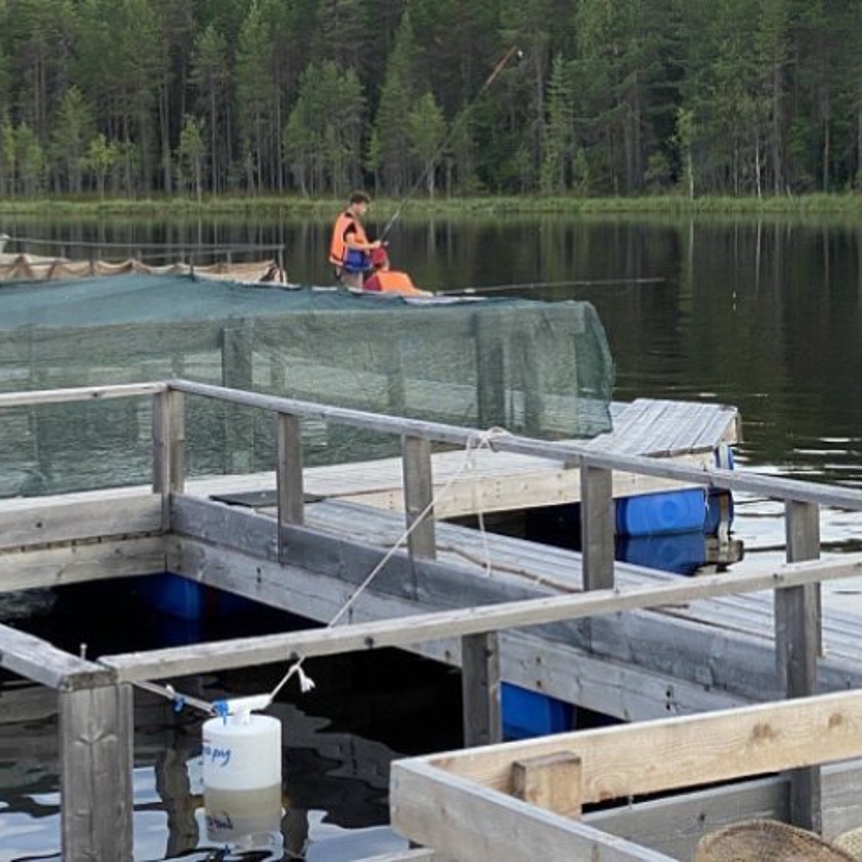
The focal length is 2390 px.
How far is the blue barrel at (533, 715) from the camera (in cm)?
1110.9
